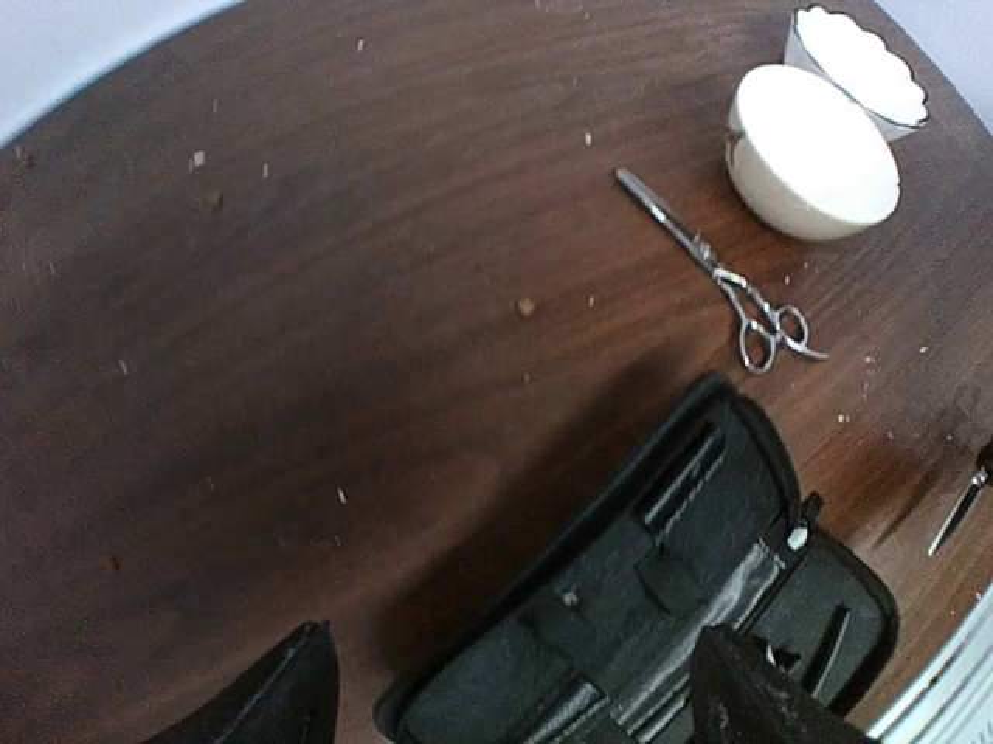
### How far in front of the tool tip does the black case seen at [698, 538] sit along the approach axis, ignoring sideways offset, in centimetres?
11.4

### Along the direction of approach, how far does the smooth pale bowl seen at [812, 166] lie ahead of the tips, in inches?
10.0

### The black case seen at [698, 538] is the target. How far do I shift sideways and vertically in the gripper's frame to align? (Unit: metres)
right 0.085 and down 0.070

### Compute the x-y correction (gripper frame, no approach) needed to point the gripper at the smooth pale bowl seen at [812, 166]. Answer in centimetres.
right 19.2 and up 10.2

